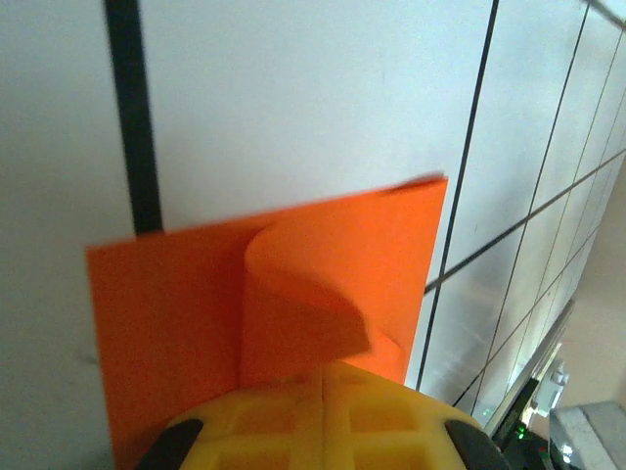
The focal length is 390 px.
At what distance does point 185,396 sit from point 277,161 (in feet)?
0.141

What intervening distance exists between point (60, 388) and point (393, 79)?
79mm

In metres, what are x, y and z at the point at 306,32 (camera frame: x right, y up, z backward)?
(-0.001, 0.032, -0.060)

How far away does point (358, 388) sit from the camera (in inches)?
2.94

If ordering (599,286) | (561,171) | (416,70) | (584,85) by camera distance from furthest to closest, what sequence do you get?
1. (599,286)
2. (561,171)
3. (584,85)
4. (416,70)

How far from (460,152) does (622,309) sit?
0.628 meters

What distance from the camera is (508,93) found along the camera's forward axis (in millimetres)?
130

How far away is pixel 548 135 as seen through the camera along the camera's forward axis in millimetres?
184

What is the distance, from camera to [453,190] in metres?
0.121

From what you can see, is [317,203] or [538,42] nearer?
[317,203]

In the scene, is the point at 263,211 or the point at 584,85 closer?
the point at 263,211

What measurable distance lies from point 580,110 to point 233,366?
24.2cm

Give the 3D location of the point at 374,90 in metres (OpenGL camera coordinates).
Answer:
(0.013, 0.029, -0.077)

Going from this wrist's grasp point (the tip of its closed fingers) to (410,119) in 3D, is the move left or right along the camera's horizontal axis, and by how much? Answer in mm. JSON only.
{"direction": "right", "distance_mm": 22}

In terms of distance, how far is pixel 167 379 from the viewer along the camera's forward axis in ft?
0.203

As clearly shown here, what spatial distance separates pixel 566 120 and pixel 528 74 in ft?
0.277

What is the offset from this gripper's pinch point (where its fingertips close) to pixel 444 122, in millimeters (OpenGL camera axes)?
(34, 65, -9)

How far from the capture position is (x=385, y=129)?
0.277 feet

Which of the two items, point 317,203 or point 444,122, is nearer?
point 317,203

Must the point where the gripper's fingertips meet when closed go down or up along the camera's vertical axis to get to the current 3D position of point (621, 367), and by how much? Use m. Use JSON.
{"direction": "down", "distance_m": 0.166}

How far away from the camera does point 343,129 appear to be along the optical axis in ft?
0.244

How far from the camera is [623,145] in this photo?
1.424 feet

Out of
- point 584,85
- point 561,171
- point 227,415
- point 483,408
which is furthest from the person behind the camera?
point 483,408

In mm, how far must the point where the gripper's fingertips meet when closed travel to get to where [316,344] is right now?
16

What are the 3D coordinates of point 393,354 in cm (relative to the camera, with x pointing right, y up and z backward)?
(2.6, -3.7, -12.0)

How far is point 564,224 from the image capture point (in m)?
0.301

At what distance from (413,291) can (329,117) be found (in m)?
0.068
